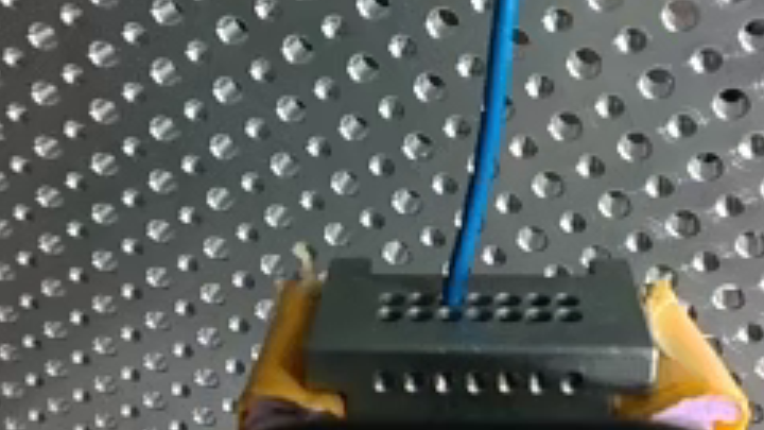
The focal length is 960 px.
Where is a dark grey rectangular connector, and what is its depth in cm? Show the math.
Position in the image: (533, 351)
Edges: (310, 338), (651, 342)
Size in the image = sqrt((651 - 310)^2 + (342 - 338)^2) = 341 px
Physical size: about 4.1 cm
Depth = focal length * physical size / size in the image = 960 * 4.1 / 341 = 11.5 cm
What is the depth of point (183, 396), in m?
0.362
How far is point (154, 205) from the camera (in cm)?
31.8
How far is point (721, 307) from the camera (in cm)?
28.8
